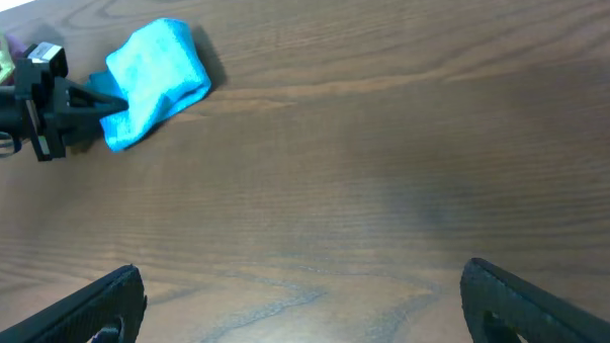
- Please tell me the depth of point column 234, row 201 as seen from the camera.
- about 31 cm
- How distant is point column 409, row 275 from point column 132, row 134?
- about 32 cm
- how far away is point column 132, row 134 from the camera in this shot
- about 37 cm
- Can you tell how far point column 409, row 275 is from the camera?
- about 25 cm
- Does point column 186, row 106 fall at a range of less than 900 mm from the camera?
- yep
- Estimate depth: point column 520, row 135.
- about 26 cm
